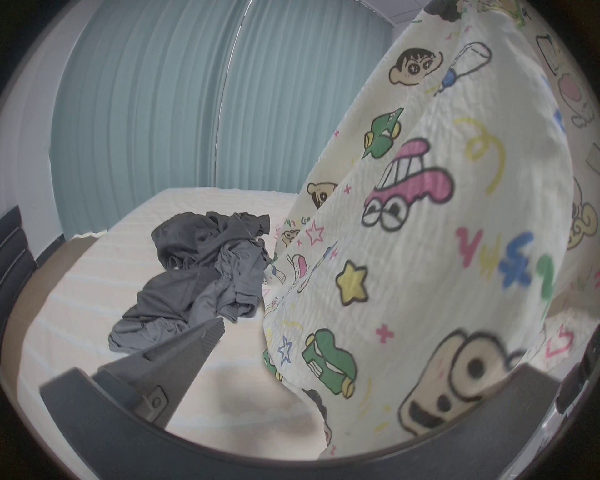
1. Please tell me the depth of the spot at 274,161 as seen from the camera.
1.319m
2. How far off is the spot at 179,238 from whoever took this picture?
0.284m
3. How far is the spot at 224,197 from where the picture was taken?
0.825m
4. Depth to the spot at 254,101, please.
0.999m
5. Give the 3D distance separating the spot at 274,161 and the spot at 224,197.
0.695m
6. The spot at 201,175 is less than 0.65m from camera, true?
No
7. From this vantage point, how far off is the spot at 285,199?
0.975m
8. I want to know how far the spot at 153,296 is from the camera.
0.177m
